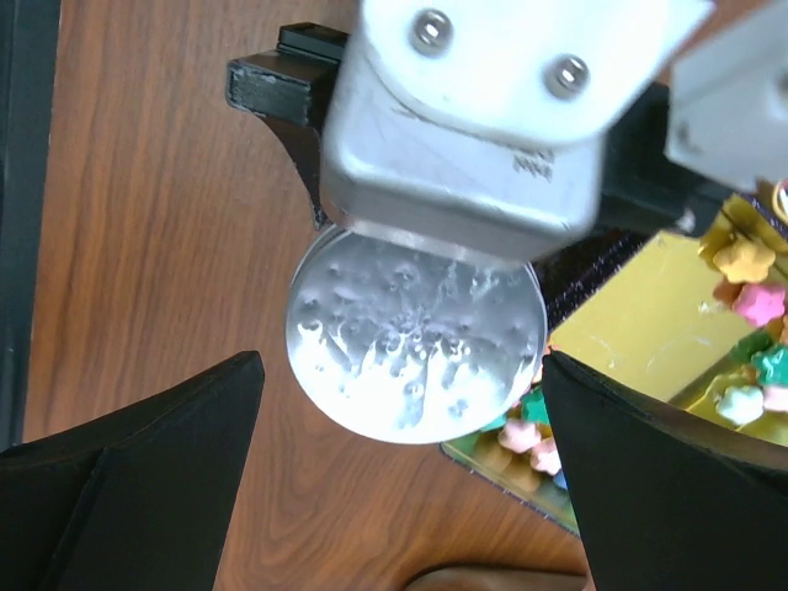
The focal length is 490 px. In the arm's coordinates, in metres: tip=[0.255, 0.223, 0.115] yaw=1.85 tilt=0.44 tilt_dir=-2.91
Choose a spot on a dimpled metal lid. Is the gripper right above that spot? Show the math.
Dimpled metal lid: pixel (414, 347)
Where the gripper would land: (399, 348)
Error right in the picture: about 0.004 m
Error up in the picture: about 0.000 m
Picture right, in the arm's axes = (cos(yaw), sin(yaw)) = (cos(1.85), sin(1.85)) = (-0.276, 0.961)
Picture up, in the arm's axes = (-sin(yaw), cos(yaw)) = (-0.961, -0.276)
Move = error right * picture right + error up * picture up = 0.004 * (-0.276, 0.961) + 0.000 * (-0.961, -0.276) = (-0.001, 0.004) m
Goal = tip + move = (0.255, 0.223) + (-0.001, 0.004) = (0.254, 0.227) m
Distance to move = sqrt((-0.001)^2 + 0.004^2) = 0.004 m
Lined up (within 0.02 m)? 0.004 < 0.02, so yes
